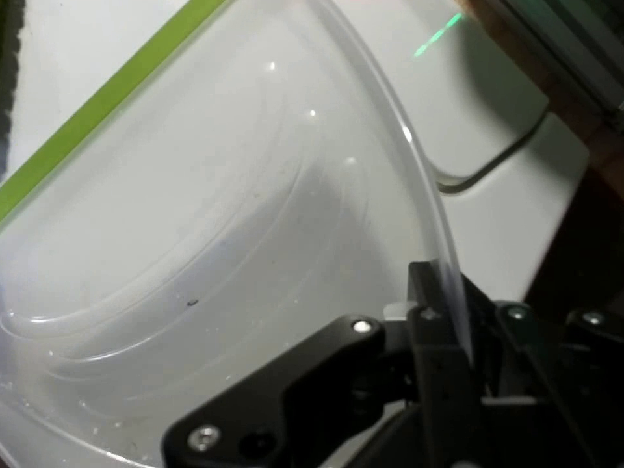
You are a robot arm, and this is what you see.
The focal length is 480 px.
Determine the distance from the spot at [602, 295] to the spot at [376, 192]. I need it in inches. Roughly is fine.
About 53 in
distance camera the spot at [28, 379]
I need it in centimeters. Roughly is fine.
About 20 cm
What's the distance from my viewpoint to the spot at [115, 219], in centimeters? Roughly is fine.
About 21 cm
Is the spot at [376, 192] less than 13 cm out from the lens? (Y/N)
N
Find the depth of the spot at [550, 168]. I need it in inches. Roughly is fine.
About 13 in
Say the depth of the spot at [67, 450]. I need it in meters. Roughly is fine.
About 0.19 m
